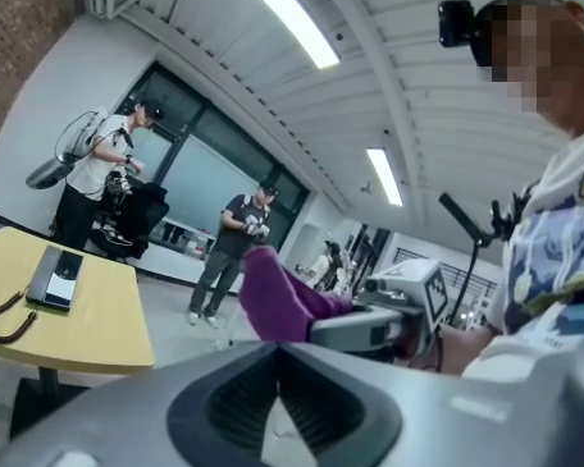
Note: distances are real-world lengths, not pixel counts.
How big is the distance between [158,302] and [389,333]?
2.16m

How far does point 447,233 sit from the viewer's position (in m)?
2.93

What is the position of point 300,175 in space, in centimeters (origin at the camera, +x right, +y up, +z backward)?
(16.1, 106.6, -352.6)

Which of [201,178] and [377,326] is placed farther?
[201,178]

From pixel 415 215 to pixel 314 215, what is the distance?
1.85 m

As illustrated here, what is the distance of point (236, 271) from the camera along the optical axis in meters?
1.98

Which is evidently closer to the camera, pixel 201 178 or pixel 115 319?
pixel 115 319

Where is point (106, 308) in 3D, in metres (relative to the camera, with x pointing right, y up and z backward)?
(-0.478, -0.190, -0.349)

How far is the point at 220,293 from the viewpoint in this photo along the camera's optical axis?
197.0 cm

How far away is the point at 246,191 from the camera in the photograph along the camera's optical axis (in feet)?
10.18

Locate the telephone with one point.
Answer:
(58, 279)

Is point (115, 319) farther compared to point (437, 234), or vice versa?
point (437, 234)

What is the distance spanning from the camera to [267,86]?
6.727 feet

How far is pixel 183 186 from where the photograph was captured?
2.38 metres

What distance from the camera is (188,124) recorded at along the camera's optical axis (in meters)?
2.19

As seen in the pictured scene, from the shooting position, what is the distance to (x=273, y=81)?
1935 mm

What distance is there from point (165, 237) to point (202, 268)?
69.5 centimetres

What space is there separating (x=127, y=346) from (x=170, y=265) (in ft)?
7.64
